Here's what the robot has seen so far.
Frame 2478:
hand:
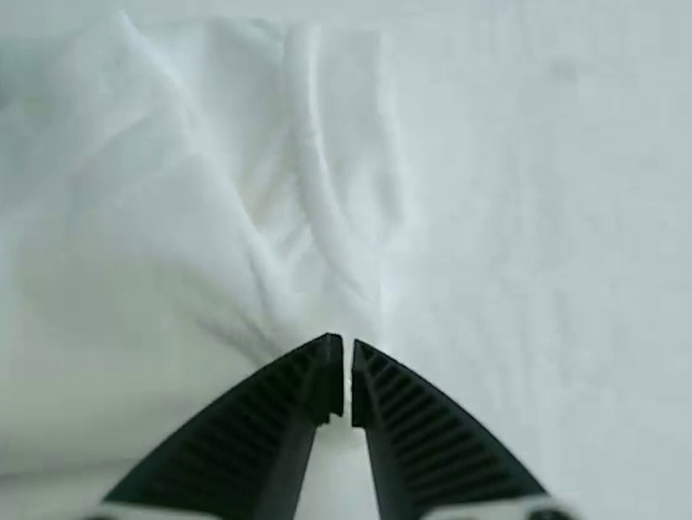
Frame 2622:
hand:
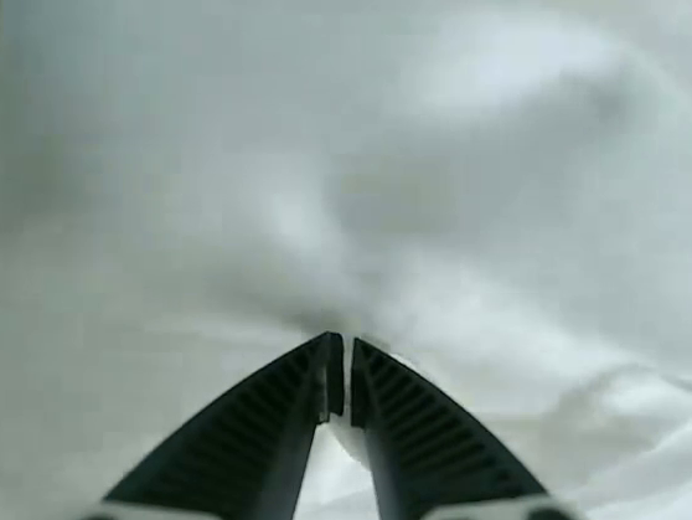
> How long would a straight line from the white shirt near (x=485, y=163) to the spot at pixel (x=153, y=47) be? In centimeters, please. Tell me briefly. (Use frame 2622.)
Close to 7.3 centimeters.
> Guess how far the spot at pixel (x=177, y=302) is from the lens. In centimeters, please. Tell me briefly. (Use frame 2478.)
16.0 centimeters or so.
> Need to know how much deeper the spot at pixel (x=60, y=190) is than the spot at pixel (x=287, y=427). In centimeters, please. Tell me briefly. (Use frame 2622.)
Roughly 3.8 centimeters farther from the camera.
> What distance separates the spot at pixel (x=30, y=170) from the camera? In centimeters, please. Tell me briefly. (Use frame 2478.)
Around 16.5 centimeters.
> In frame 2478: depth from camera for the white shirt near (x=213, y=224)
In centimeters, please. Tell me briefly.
Looks like 16.2 centimeters.
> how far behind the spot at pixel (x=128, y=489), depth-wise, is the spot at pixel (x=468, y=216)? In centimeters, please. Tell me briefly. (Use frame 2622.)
By about 4.4 centimeters.
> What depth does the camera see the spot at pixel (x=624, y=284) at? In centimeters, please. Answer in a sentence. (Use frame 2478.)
The depth is 15.8 centimeters.
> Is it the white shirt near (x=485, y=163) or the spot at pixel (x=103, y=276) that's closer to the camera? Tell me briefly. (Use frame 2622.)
Should be the white shirt near (x=485, y=163).
